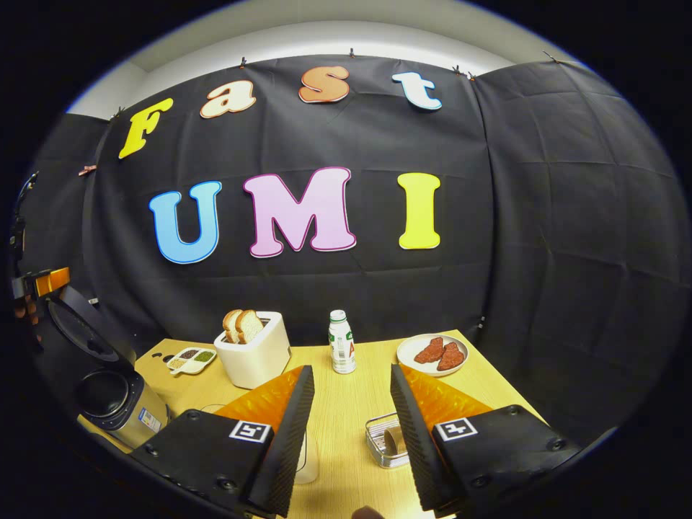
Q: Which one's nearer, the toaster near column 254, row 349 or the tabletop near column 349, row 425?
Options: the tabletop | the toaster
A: the tabletop
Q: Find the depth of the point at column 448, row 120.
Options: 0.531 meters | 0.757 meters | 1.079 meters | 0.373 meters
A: 0.757 meters
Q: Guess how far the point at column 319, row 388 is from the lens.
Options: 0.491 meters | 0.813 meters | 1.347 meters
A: 0.491 meters
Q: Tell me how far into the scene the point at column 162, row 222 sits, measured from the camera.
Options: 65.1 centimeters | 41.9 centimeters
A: 65.1 centimeters
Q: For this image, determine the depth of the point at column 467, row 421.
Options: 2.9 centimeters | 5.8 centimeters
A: 5.8 centimeters
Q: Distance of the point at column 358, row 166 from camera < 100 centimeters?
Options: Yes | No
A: Yes
